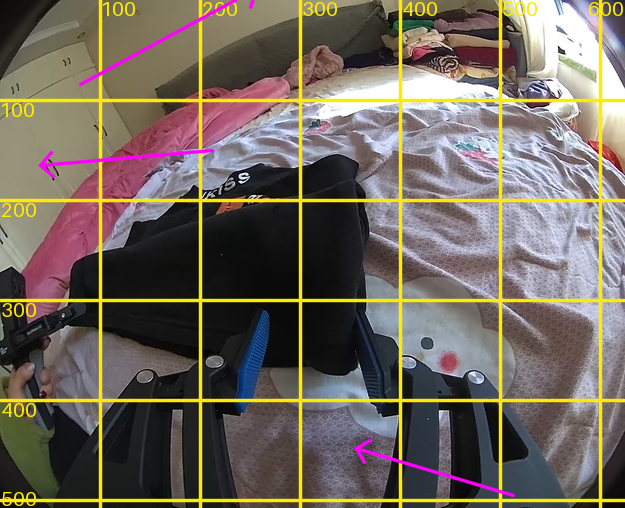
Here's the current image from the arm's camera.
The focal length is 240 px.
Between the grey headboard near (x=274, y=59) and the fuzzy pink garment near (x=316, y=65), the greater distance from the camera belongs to the grey headboard.
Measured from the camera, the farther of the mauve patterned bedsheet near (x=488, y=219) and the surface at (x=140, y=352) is the surface at (x=140, y=352).
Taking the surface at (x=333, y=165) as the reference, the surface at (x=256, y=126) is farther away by 523 millimeters.
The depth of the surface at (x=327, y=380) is 130 millimeters.
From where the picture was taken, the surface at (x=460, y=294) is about 129 millimeters away.
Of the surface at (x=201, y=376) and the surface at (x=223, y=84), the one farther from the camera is the surface at (x=223, y=84).
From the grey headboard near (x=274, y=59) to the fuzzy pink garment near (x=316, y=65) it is 501 millimeters.
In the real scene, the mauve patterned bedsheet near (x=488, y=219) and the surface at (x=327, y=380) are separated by 170 millimeters, point to point.
